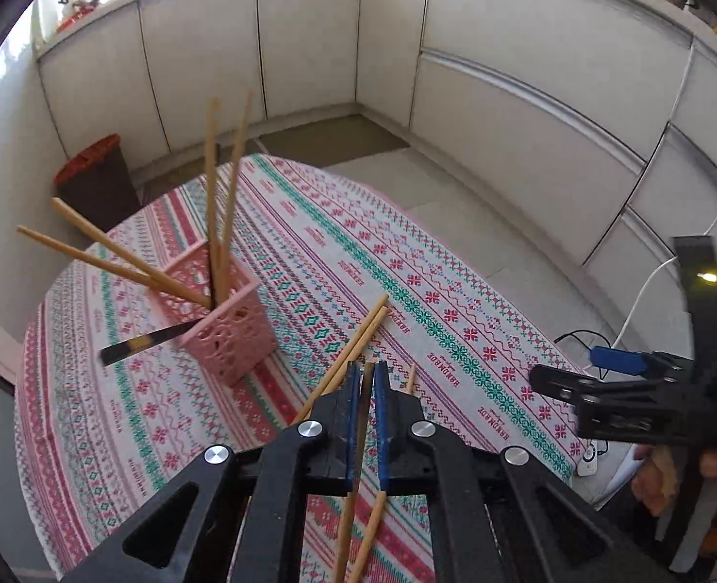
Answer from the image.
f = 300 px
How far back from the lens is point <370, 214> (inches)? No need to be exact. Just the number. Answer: 15
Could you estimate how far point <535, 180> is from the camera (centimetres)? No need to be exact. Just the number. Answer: 62
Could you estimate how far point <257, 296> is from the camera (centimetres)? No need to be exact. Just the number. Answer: 20
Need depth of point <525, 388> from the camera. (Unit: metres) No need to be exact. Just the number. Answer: 0.25
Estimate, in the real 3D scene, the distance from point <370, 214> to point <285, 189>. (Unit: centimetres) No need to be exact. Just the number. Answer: 14
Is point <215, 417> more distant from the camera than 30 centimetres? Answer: no
